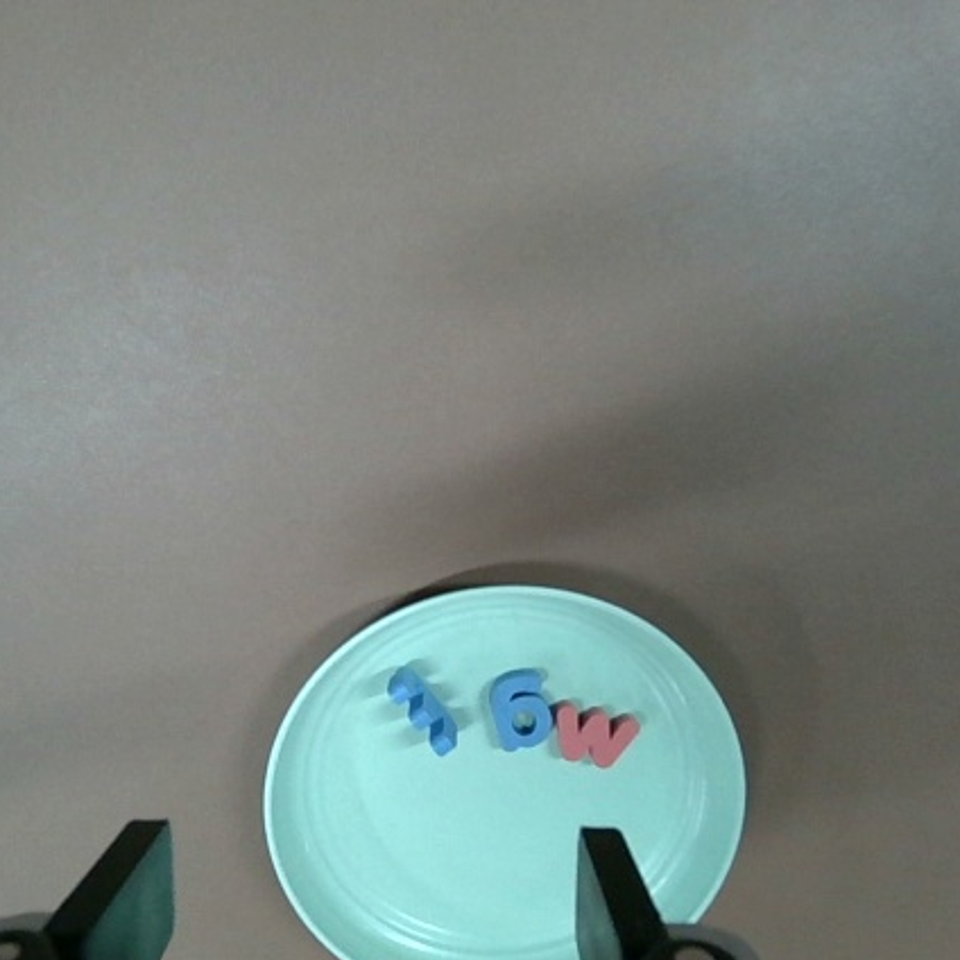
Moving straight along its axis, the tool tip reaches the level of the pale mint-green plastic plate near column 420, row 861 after 0.224 meters.
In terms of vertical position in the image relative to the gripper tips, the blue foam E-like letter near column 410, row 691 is further up.
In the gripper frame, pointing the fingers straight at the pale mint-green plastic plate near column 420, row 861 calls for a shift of 0.005 meters right and 0.097 meters down.
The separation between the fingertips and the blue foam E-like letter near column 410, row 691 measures 0.193 meters.
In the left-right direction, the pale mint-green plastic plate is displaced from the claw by 0.005 meters right.
